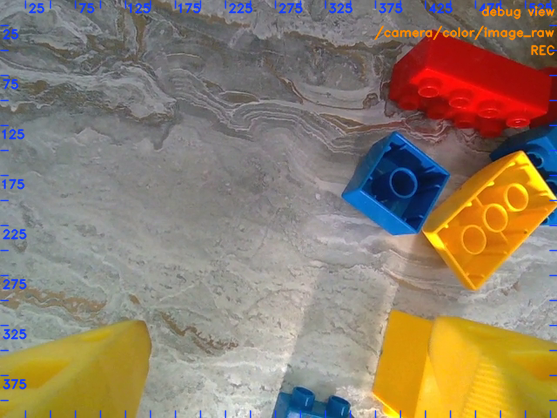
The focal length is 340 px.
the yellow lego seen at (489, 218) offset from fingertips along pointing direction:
7.1 cm
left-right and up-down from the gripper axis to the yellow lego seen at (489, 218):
right 9.3 cm, up 0.1 cm
